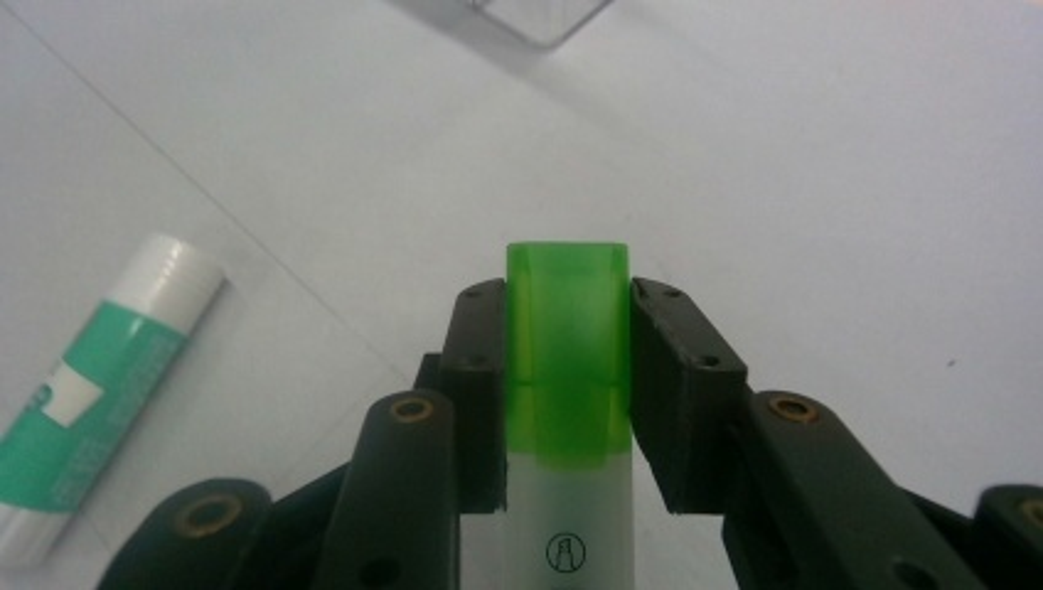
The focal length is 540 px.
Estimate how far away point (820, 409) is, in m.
0.07
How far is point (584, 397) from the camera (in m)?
0.09
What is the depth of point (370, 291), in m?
0.19
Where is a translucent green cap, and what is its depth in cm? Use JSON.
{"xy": [567, 276], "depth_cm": 9.5}
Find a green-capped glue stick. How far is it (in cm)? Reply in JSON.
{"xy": [569, 495], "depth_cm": 9.2}
